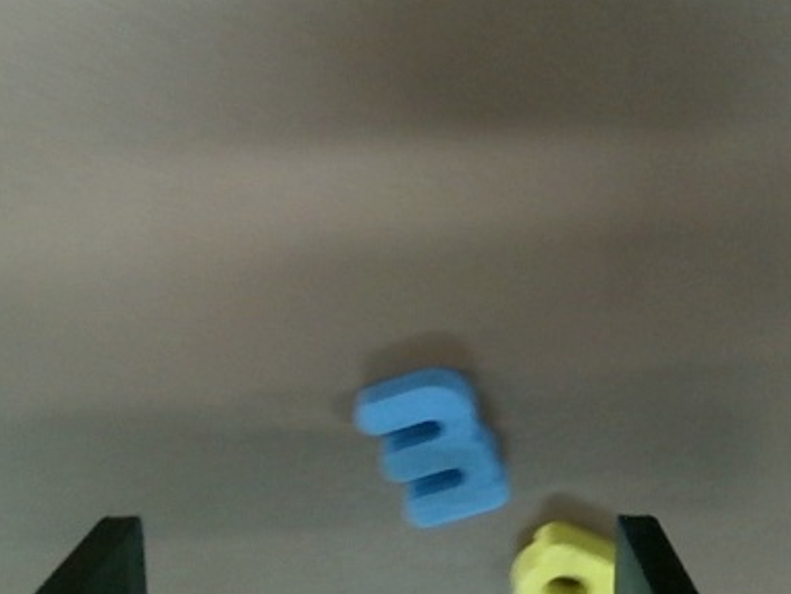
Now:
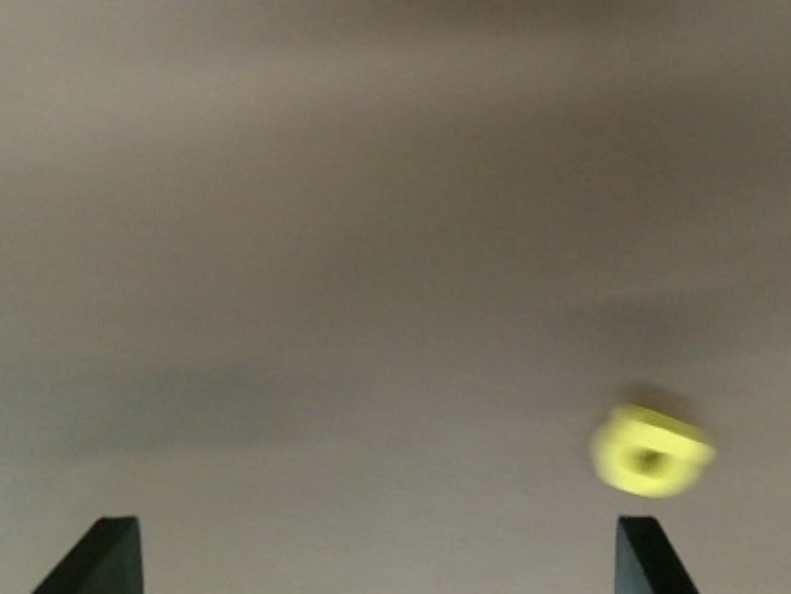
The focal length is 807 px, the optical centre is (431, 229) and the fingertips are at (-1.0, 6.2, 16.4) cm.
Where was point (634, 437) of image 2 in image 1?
[557, 563]
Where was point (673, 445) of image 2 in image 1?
[596, 572]
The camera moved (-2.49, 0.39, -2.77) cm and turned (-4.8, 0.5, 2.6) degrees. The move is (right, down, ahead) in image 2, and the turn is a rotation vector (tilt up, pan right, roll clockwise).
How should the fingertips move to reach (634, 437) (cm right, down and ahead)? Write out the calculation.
In image 1: (557, 563)
Lens distortion: small
Without the rotation = (557, 563) rotated by (4.8, -0.5, -2.6) degrees = (559, 480)
Disparity in x = 559 - 634 = -75 px
Pixels from centre = 559 - 431 = 128 px
Depth = (focal length · move right - pixels from centre · move ahead) / disparity = (807 · (-2.49) - 128 · (-2.77)) / (-75) = (-2009.43 - (-354.56)) / (-75) = -1654.87 / (-75) = 22.1 cm
Right of the camera = (x - centre x) · depth / focal length = (634 - 431) · 22.1 / 807 = 5.6 cm
Down from the camera = (y - centre y) · depth / focal length = (437 - 229) · 22.1 / 807 = 5.7 cm
Offset = (right, down, depth) - fingertips = (5.6, 5.7, 22.1) - (-1.0, 6.2, 16.4) = (6.6, -0.5, 5.7) cm
Between the fingers? no
